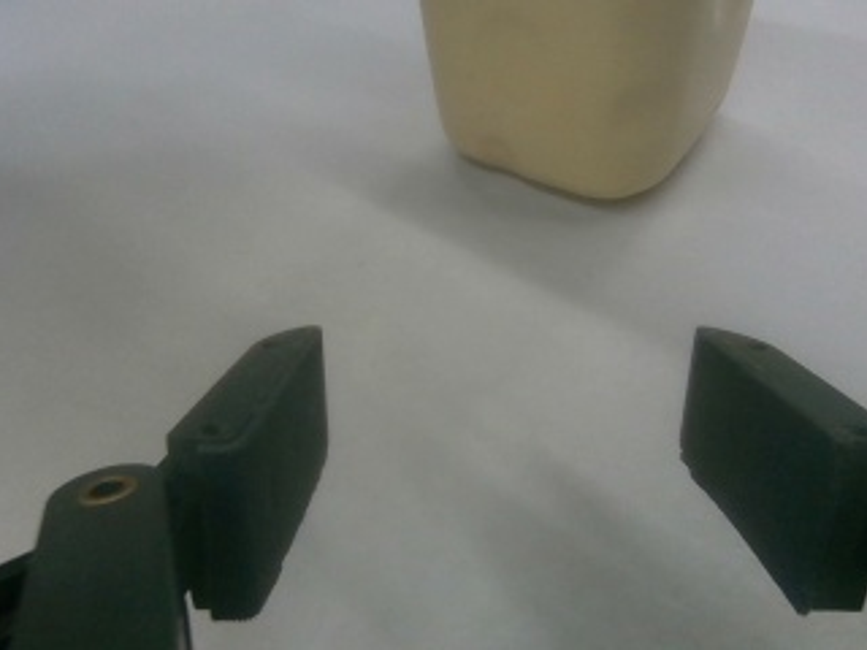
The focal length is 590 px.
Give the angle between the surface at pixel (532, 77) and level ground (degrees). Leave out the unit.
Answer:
89
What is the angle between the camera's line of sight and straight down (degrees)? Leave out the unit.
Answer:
40
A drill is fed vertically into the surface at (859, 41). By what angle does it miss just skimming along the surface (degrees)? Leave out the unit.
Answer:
90
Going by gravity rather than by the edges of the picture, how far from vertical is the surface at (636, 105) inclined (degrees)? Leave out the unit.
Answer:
1
